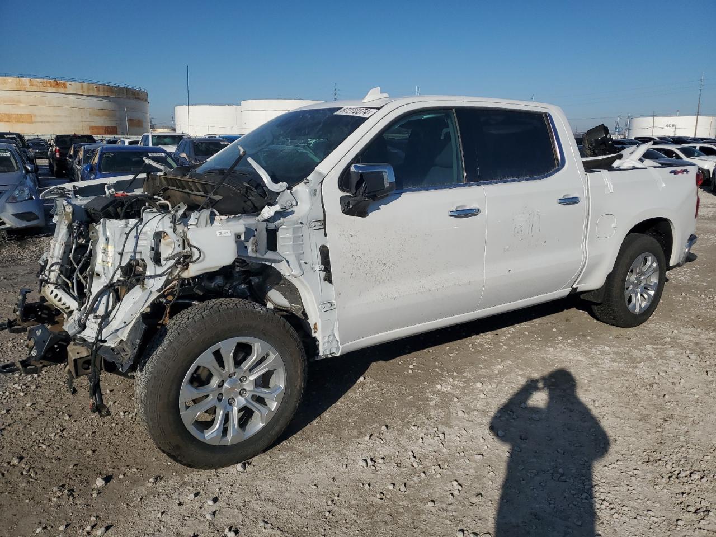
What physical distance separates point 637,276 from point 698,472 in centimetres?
241

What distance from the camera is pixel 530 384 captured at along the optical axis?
14.3ft

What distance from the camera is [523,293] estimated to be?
446cm

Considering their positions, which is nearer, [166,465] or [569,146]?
[166,465]

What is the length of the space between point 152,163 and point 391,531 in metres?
3.10

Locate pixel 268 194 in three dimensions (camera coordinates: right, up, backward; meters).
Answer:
(-0.54, 0.45, -3.40)

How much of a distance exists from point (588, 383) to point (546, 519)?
176 centimetres

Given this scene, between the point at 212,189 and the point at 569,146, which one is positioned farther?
the point at 569,146

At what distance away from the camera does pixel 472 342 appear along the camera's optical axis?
16.8 feet

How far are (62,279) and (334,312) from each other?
181cm

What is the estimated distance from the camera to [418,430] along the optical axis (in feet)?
12.0

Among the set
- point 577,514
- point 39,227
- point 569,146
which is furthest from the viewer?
point 39,227

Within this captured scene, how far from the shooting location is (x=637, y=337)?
529cm

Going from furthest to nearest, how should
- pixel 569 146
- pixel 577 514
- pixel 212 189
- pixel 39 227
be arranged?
pixel 39 227
pixel 569 146
pixel 212 189
pixel 577 514

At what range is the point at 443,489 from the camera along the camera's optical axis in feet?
10.2

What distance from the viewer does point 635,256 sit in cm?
511

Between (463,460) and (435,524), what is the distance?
59cm

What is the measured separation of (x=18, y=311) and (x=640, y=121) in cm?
6776

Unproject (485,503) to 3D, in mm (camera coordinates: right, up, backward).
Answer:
(681, -1251, -3002)

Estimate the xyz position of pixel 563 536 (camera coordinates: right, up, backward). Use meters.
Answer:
(1.00, -1.31, -2.75)

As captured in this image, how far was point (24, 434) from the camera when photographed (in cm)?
358

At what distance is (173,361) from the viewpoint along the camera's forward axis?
295 centimetres

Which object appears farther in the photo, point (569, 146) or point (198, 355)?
point (569, 146)
